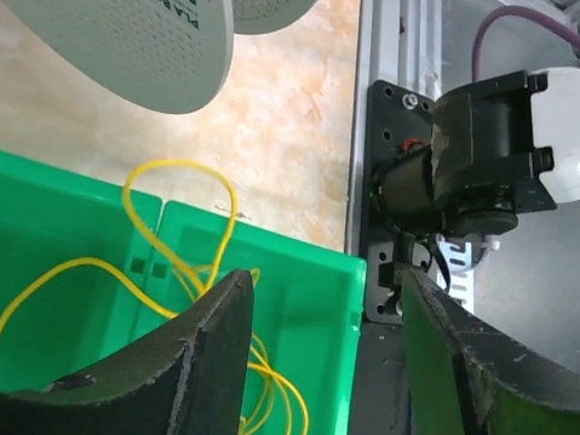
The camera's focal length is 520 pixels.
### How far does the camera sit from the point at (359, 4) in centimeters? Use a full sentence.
Looking through the camera, the point at (359, 4) is about 45.7 centimetres away.

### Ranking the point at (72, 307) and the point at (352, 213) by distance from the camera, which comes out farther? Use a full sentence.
Between the point at (72, 307) and the point at (352, 213), the object deeper in the scene is the point at (352, 213).

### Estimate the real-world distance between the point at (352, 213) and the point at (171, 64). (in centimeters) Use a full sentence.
The Euclidean distance from the point at (352, 213) to the point at (171, 64) measures 23.2 centimetres.

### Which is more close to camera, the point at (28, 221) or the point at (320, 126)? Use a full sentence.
Comparing how far the point at (28, 221) and the point at (320, 126) are from the camera, the nearer is the point at (28, 221).

